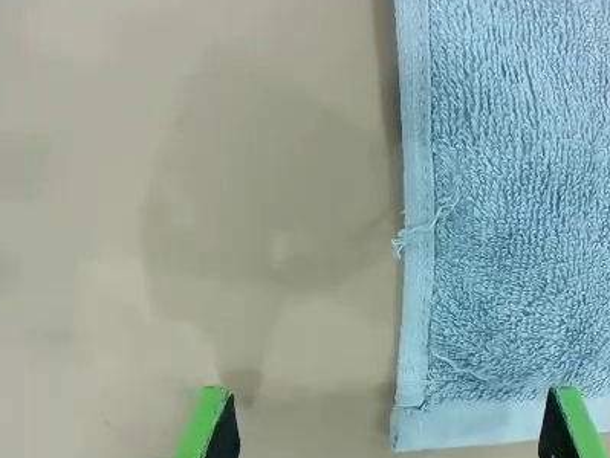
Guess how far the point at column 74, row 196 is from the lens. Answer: 13.5 cm
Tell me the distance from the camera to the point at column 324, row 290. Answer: 14.3 cm
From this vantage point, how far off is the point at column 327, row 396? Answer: 15.4 cm
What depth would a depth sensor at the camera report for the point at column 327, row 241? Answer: 13.8 cm
